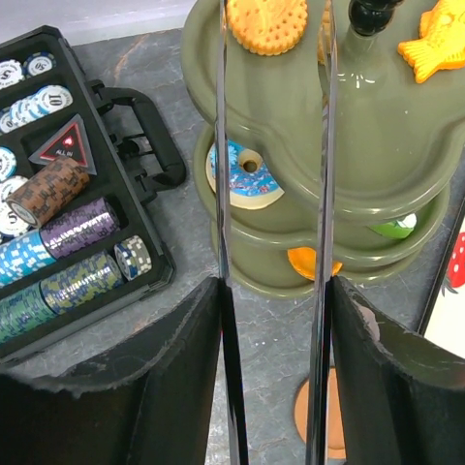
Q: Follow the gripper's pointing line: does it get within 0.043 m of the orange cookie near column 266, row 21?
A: yes
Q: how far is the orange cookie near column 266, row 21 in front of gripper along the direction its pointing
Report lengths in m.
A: 0.171 m
